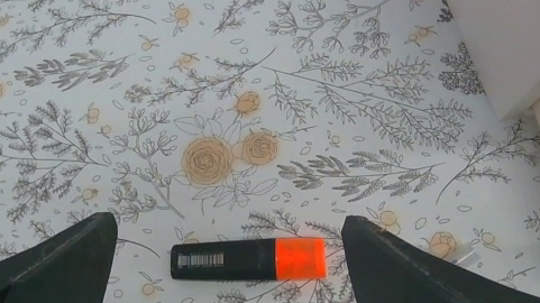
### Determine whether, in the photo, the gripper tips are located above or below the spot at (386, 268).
Above.

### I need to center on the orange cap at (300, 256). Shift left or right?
Right.

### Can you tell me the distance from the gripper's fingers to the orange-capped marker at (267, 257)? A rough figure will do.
15 centimeters.

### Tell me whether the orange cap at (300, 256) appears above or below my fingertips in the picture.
Below.

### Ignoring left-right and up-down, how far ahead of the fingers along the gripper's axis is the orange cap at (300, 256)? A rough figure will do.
6 centimeters.

